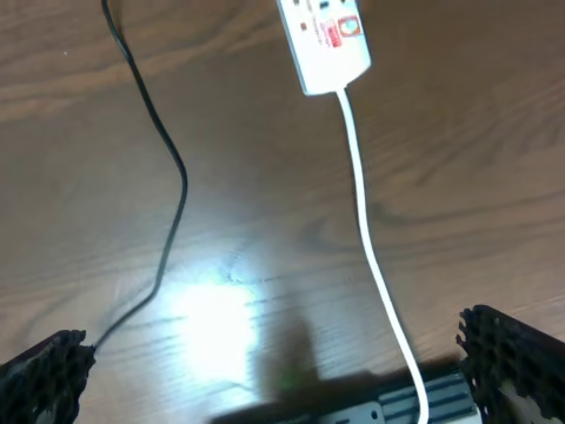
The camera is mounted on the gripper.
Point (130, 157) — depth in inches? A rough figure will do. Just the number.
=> 14
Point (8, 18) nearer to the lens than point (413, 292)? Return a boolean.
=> true
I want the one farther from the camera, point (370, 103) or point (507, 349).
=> point (370, 103)
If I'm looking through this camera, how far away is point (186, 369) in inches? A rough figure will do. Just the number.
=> 16
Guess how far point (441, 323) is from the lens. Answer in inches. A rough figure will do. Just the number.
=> 17
